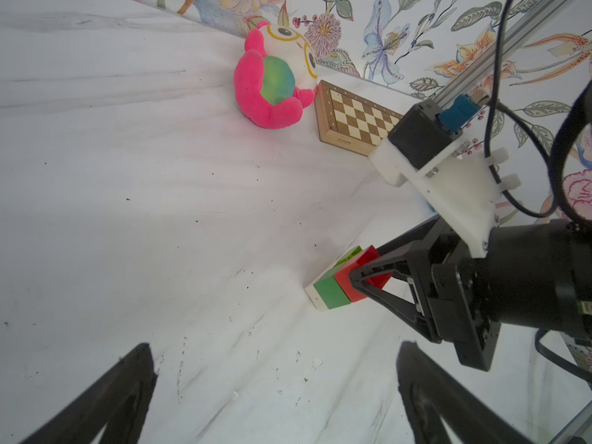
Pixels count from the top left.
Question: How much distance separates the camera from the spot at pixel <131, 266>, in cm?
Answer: 22.6

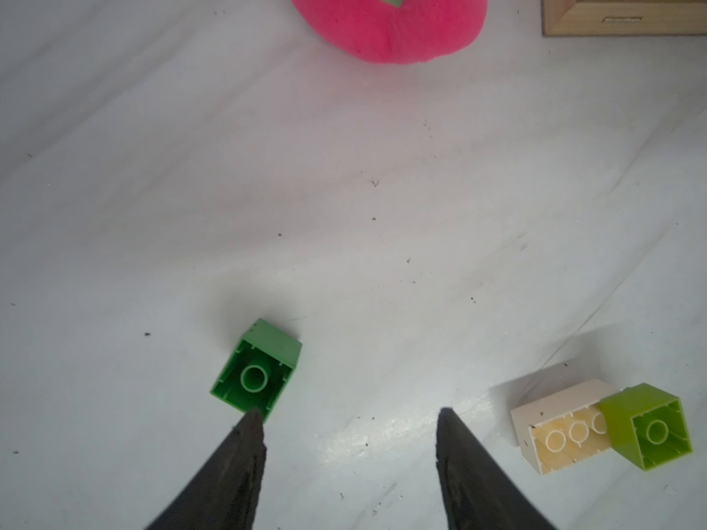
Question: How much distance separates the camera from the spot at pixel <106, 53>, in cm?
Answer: 17.6

